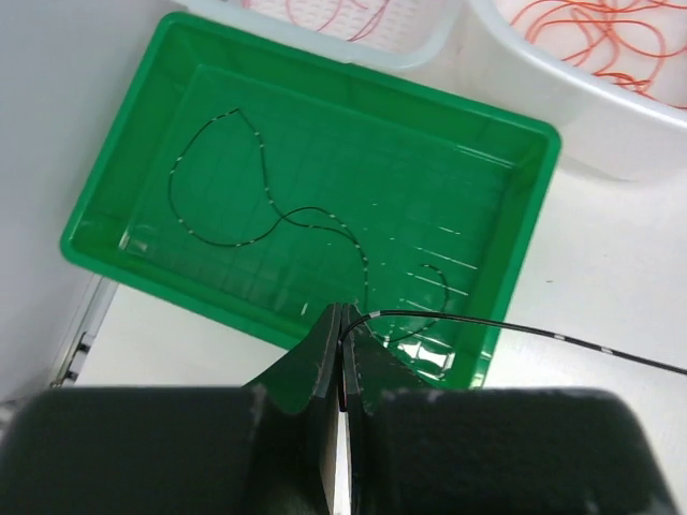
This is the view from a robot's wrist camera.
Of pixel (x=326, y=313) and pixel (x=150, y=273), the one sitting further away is pixel (x=150, y=273).
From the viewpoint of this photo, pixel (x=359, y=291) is 39.3 cm away.
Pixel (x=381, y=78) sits 35.6 cm from the camera.
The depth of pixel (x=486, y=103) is 35.4 cm.
